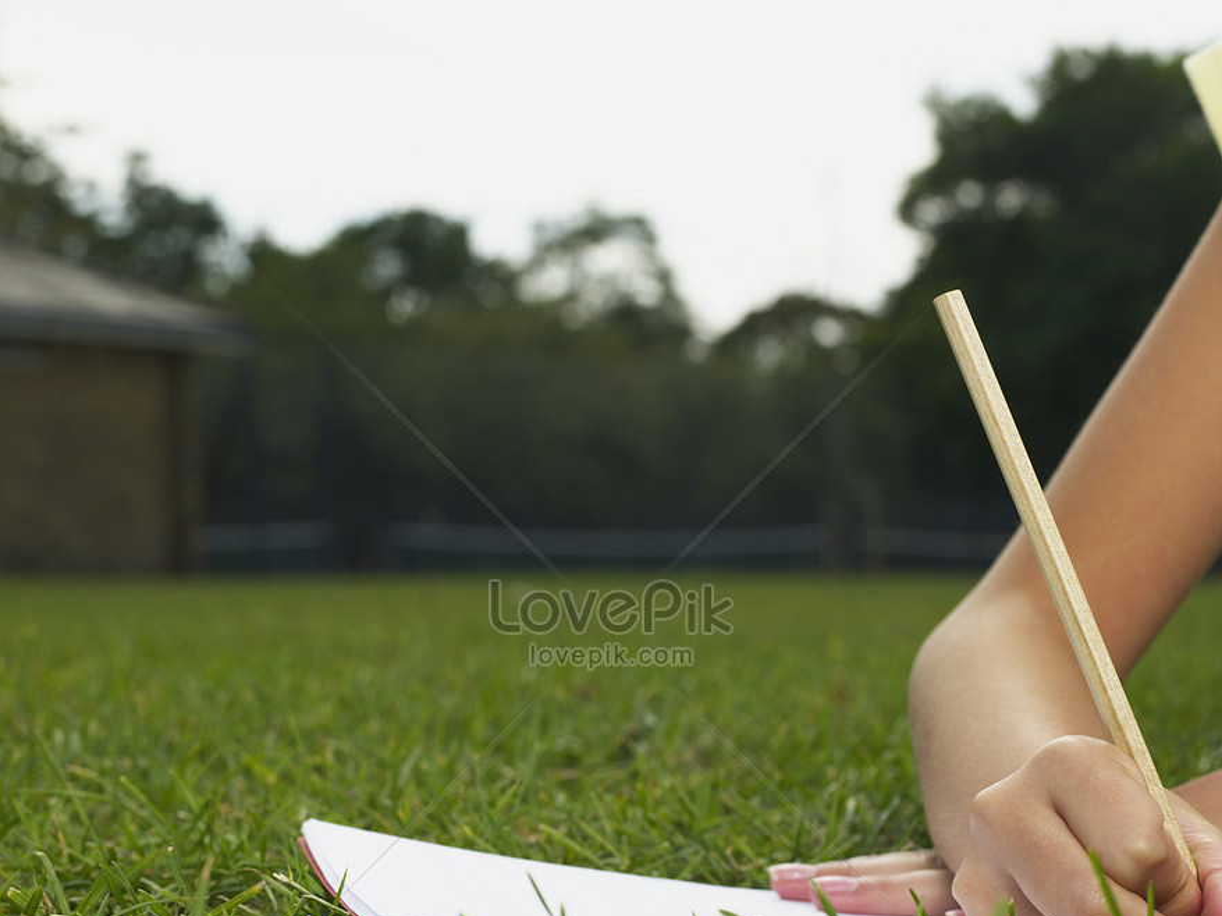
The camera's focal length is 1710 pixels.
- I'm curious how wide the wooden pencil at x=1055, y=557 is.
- Somewhere near 0.7 cm.
